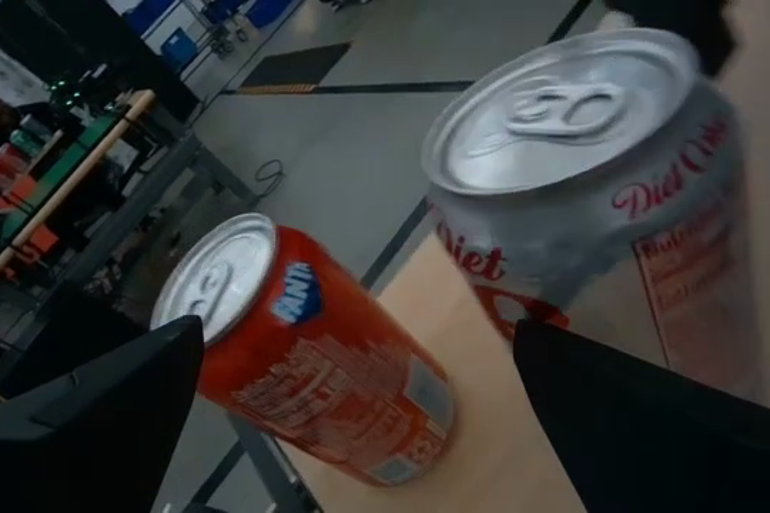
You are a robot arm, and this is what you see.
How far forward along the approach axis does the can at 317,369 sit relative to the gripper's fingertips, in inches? Still 1.0 inches.
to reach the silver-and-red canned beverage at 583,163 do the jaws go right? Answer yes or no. yes
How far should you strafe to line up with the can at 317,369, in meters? Probably 0.012 meters to the left.
